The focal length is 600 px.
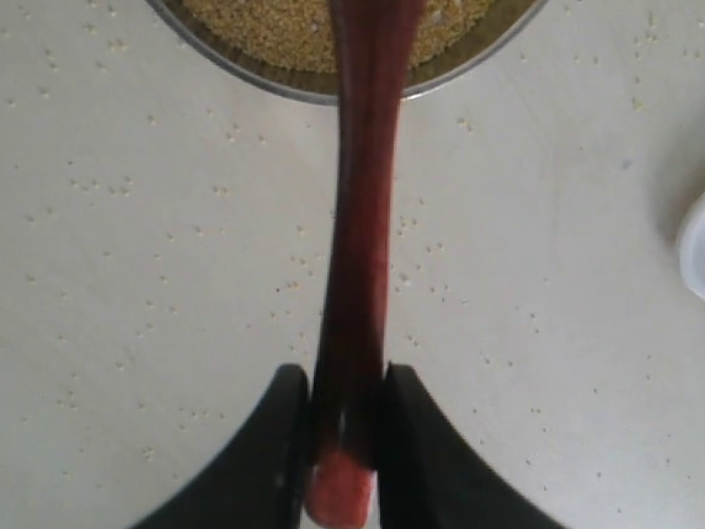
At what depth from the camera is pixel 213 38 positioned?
170 millimetres

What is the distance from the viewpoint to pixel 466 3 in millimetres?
189

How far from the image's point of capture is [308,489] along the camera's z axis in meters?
0.107

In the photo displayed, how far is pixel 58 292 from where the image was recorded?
0.816ft

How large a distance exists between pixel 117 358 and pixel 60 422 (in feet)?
0.132

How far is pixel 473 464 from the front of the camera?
83mm

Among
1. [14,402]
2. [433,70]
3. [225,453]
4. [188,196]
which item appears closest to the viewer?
[225,453]

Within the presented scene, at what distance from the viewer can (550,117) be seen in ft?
0.844

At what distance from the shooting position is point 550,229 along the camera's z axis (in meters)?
0.279

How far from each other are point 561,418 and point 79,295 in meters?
0.244

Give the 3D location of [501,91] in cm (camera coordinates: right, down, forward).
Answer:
(6.1, -7.1, 24.9)

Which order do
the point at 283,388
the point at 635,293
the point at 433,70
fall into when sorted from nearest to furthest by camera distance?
the point at 283,388 → the point at 433,70 → the point at 635,293

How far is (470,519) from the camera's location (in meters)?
0.070

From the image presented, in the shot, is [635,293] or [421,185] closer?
[421,185]

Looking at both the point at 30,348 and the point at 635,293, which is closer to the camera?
the point at 30,348

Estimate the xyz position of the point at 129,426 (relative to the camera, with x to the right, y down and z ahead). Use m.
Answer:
(-0.101, 0.073, 0.279)

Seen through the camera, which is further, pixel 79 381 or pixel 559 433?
pixel 559 433

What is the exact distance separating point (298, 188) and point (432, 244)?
0.066 m

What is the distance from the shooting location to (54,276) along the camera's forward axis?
0.246 metres

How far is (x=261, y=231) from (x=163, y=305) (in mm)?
53

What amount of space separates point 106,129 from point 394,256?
12.8cm

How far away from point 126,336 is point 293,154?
0.350 ft

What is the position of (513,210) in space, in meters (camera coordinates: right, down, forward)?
(0.072, -0.024, 0.272)
